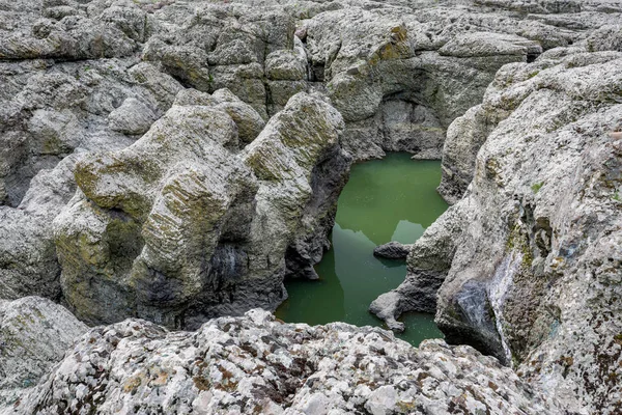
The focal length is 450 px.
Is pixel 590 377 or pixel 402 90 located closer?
pixel 590 377

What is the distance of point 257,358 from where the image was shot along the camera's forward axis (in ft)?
14.3

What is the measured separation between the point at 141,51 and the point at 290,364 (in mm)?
23176

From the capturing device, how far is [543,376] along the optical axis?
16.0ft

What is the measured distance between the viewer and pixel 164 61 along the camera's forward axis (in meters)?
22.4

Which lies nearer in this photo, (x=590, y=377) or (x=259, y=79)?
(x=590, y=377)

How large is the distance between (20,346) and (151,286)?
3.13 meters

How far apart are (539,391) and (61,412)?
4644mm

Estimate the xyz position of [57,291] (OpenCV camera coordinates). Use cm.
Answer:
(-632, 208, 1127)

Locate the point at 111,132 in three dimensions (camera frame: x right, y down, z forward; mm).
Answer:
(-7150, -2693, 16203)

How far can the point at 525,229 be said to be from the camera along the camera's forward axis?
704 cm

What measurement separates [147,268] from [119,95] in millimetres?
11642

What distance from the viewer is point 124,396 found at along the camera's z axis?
13.3 ft

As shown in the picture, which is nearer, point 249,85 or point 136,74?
point 136,74

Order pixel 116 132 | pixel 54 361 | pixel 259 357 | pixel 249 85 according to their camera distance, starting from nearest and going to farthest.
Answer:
pixel 259 357, pixel 54 361, pixel 116 132, pixel 249 85

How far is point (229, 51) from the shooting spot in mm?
23516

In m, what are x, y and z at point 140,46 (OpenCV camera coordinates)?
(-9.07, -8.58, 24.06)

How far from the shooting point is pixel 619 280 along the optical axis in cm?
468

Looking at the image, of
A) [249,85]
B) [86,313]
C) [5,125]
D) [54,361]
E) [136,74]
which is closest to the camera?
[54,361]

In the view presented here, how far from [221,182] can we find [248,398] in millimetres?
6923

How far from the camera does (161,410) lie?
3893 millimetres

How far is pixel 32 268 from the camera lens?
1080 centimetres

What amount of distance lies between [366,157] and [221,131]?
15.4 meters
